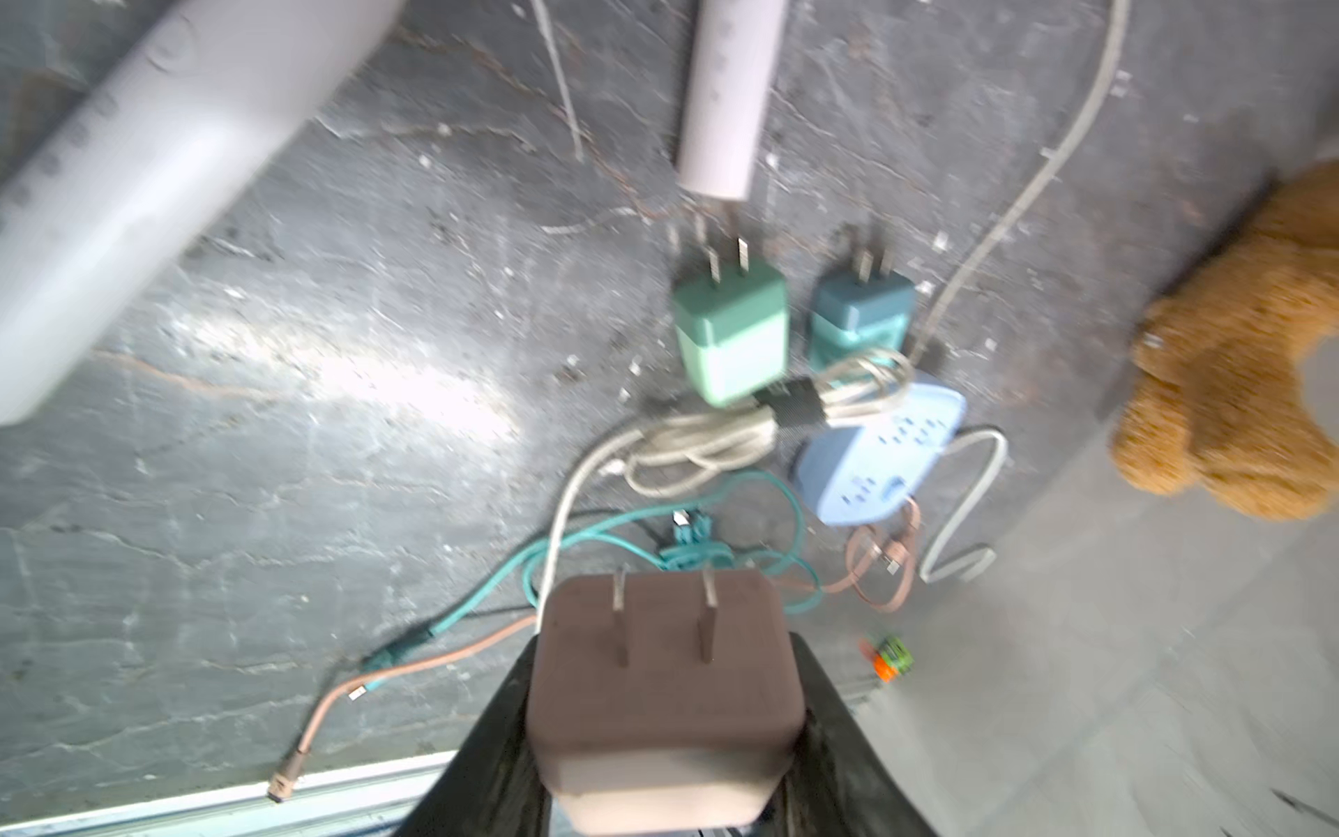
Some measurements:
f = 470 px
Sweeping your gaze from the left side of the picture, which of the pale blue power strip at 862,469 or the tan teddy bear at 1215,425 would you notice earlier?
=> The pale blue power strip
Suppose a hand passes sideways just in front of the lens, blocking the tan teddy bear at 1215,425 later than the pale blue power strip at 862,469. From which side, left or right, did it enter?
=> Left
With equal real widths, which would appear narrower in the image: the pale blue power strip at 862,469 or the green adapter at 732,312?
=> The pale blue power strip
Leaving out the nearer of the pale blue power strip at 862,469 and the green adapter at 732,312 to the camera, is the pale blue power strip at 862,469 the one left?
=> Yes
